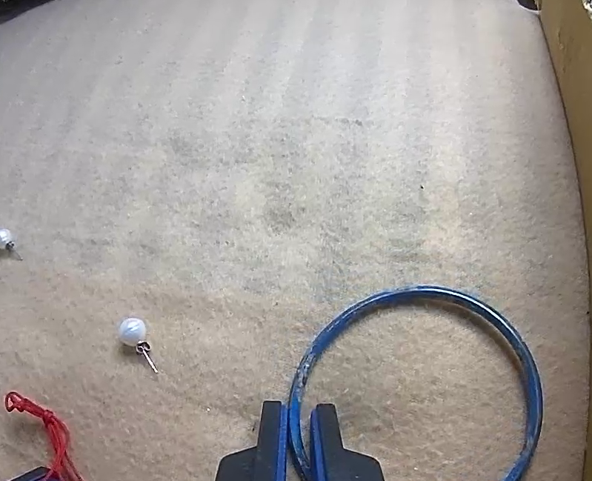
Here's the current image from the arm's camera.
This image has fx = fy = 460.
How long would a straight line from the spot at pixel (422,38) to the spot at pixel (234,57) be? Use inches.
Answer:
approximately 3.2 in
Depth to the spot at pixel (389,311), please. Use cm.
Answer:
approximately 12.8 cm
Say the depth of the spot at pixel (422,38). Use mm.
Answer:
approximately 181 mm
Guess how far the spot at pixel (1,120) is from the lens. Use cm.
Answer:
approximately 20.3 cm
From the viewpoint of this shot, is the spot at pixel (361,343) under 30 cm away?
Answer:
yes
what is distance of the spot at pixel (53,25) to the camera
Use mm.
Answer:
approximately 239 mm
